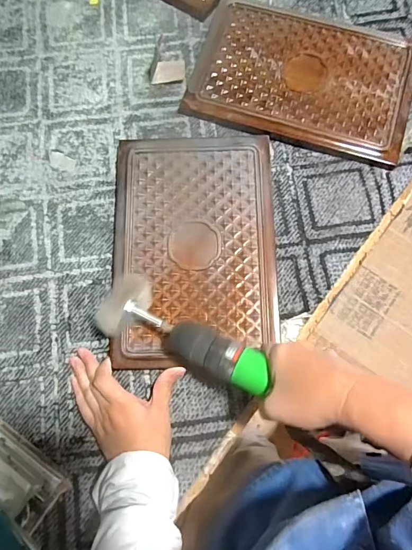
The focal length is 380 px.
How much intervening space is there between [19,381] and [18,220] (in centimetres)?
21.6

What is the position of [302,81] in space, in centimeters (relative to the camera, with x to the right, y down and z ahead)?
(14.0, -28.1, 55.1)

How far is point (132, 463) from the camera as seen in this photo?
399 millimetres

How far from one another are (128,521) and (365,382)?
0.826 ft

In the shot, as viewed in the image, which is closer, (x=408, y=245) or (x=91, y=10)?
(x=91, y=10)

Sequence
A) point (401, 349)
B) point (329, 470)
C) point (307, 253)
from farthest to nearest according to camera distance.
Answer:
1. point (401, 349)
2. point (307, 253)
3. point (329, 470)

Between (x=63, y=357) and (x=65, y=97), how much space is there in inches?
15.09

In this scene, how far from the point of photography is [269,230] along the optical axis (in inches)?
19.38

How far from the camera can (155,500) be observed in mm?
375

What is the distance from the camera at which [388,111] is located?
0.54 meters

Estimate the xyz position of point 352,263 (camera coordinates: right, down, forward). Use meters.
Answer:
(0.194, -0.016, 0.504)

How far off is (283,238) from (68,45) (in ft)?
1.48

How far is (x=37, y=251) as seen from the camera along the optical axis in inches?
20.26

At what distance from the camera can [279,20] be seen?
57.0 centimetres

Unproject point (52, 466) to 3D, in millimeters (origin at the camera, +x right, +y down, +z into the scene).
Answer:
(-184, 228, 453)

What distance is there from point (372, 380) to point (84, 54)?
60.1 cm

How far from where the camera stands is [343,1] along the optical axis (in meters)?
0.60

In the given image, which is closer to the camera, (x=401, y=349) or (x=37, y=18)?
(x=37, y=18)

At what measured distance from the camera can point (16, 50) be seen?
1.929ft

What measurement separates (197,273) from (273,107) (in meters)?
0.26

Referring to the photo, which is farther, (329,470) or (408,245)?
(408,245)

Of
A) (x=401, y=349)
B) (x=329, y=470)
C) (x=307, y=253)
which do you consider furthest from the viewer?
(x=401, y=349)

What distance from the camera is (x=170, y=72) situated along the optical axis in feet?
1.87
